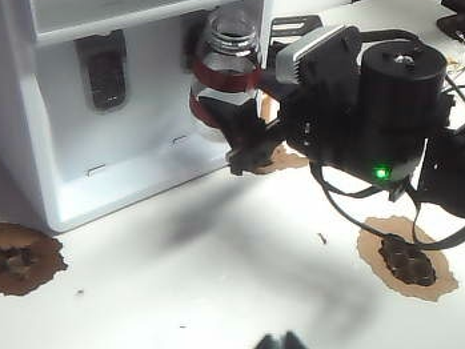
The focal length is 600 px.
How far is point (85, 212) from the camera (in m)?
0.599
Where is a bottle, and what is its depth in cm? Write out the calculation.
Pixel: (221, 100)
Edges: (193, 74), (257, 78)
Apparent span = sqrt((257 - 193)**2 + (78 - 74)**2) = 64 px
Actual span ~ 5.9 cm
Depth = focal length * actual span / apparent span = 600 * 5.9 / 64 = 55.3 cm
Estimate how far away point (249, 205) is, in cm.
64.6
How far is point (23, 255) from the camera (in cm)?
57.6
